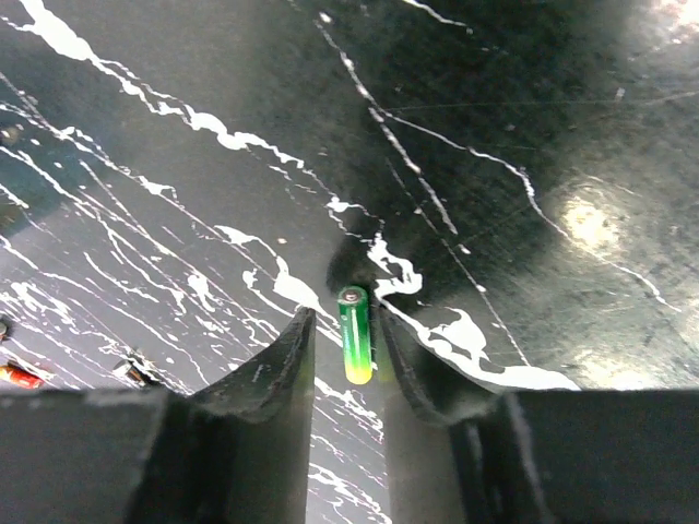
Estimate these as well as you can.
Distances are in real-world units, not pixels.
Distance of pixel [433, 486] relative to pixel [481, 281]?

Approx. 7.4 cm.

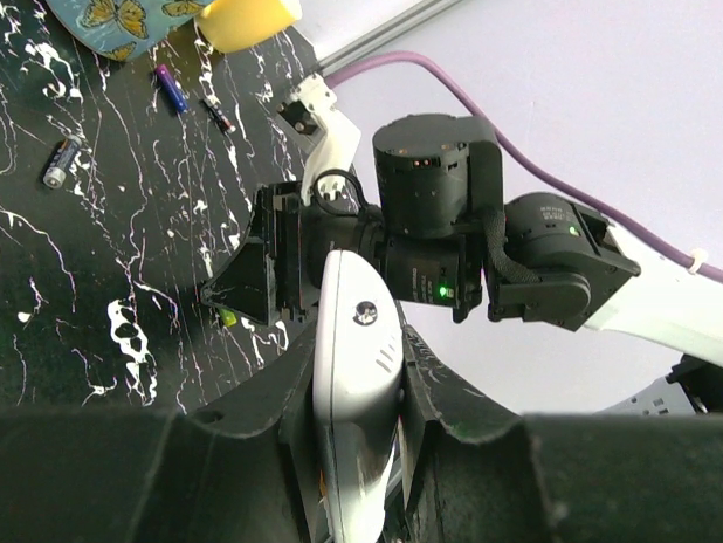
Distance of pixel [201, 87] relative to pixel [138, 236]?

Approx. 22.6 cm.

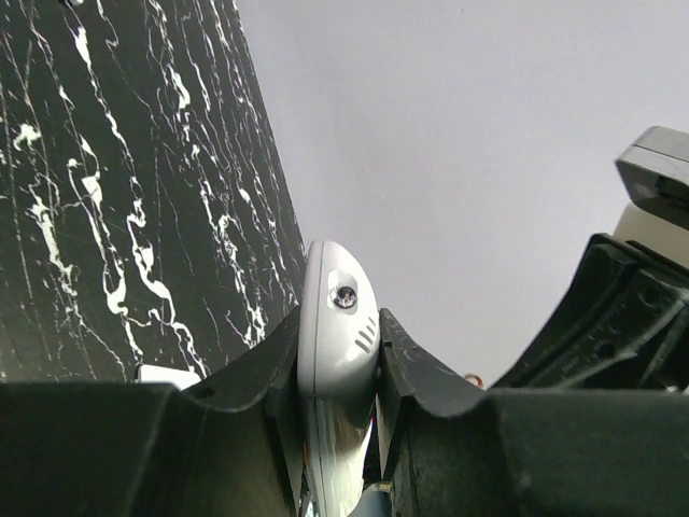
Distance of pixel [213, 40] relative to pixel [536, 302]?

Approx. 64.9 cm.

